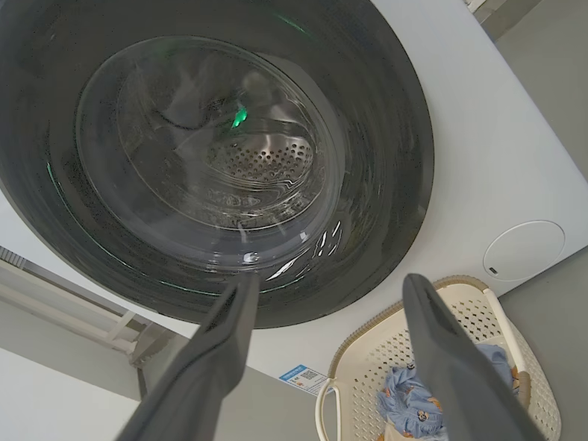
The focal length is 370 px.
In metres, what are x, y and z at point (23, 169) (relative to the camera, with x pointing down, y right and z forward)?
(-0.053, -0.280, 0.391)

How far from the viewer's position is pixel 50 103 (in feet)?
1.185

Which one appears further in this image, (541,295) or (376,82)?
(541,295)

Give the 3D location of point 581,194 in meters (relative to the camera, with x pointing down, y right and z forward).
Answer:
(-0.030, 0.333, 0.400)

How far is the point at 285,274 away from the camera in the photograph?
0.463 meters

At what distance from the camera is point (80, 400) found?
1.393m

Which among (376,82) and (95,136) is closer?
(376,82)

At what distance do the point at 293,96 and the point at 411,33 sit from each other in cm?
12.5

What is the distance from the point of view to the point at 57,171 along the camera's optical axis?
1.345ft

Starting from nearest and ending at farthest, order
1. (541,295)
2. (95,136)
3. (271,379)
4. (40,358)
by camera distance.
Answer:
1. (95,136)
2. (541,295)
3. (271,379)
4. (40,358)

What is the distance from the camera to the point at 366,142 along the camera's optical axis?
0.344m

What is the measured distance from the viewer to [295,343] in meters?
0.595

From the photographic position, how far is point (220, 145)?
44.5 cm

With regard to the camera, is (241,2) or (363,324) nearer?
(241,2)

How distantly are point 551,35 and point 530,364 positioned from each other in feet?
2.536

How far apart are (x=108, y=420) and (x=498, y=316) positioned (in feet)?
5.105

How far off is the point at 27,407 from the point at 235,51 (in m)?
1.567

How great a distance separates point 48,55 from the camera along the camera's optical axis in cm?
32.2

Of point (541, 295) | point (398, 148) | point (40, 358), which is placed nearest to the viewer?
point (398, 148)

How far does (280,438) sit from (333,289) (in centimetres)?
46.9

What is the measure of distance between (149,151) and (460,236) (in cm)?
39.1

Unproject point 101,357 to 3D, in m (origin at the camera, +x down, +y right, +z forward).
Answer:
(0.608, -0.851, 1.656)

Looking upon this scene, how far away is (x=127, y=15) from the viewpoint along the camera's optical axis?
0.981ft
